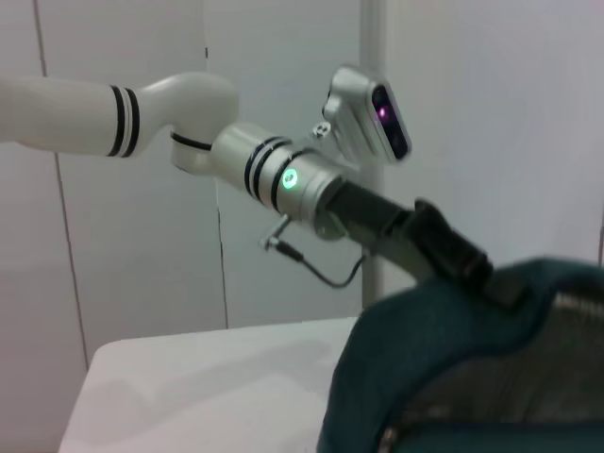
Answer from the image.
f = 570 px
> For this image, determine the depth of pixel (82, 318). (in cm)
160.3
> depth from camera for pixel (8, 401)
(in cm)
164.1
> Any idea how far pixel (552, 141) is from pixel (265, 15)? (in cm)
89.4
